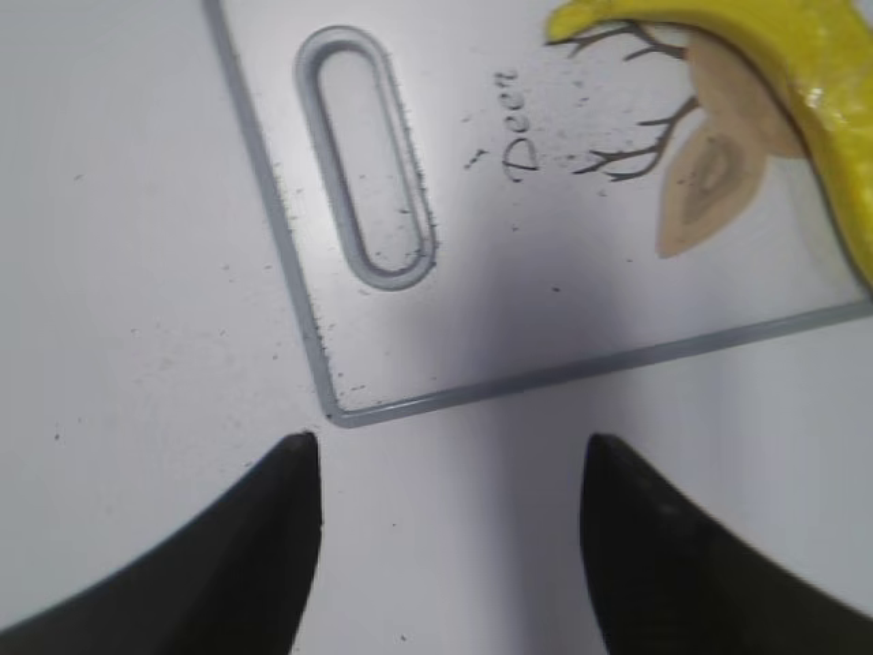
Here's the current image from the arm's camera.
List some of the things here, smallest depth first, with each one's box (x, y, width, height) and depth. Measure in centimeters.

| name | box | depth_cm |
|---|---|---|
| yellow banana | [548, 0, 325, 287] | 24.6 |
| white cutting board | [224, 0, 641, 415] | 29.2 |

